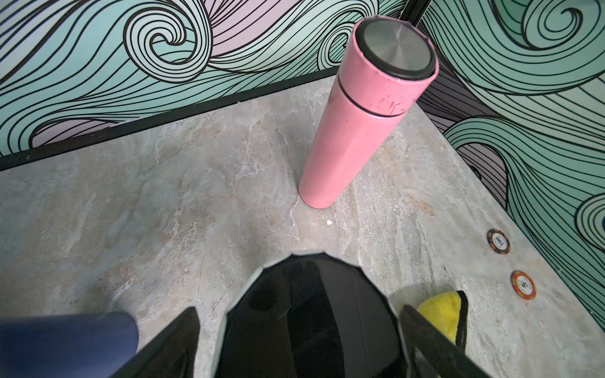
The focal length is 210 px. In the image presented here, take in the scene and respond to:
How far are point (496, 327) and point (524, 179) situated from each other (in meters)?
0.276

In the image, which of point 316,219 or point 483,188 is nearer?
point 316,219

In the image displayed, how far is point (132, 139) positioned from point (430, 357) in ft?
1.352

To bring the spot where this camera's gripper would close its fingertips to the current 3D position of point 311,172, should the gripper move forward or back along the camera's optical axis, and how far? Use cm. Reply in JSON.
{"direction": "forward", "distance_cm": 17.2}

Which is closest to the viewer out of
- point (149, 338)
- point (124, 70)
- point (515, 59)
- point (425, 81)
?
point (425, 81)

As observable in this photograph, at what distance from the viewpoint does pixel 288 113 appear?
393 millimetres

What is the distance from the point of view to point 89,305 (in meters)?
0.240

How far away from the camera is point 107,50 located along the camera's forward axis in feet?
0.888

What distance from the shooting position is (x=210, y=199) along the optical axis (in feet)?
1.011

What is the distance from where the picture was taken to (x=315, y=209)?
1.081 ft

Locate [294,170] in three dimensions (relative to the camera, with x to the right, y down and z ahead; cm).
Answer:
(-0.7, -3.5, 34.9)

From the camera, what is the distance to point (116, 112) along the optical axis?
1.088 ft

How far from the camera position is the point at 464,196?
389 millimetres

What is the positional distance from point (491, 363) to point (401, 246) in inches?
6.99

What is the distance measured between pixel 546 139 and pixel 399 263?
339mm

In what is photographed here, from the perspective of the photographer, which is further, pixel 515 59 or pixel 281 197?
pixel 515 59

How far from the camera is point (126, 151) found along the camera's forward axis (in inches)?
12.39

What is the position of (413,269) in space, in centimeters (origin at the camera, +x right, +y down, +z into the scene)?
(17.3, 10.9, 32.0)

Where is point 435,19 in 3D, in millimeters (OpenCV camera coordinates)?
(280, -331, 430)

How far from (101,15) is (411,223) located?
487 mm

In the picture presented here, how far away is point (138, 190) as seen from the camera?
296 mm

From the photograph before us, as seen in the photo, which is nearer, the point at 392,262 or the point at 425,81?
the point at 425,81

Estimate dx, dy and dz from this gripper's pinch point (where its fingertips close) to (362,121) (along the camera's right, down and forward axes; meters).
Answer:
(0.049, -0.102, 0.067)

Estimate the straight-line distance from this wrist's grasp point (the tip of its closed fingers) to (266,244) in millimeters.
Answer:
208

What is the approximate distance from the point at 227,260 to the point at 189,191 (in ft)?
0.363

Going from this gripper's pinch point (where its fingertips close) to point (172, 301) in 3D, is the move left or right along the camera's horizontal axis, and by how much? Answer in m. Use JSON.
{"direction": "left", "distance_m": 0.151}

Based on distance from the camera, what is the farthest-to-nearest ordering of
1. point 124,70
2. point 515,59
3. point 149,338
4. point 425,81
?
point 515,59 > point 124,70 > point 149,338 > point 425,81
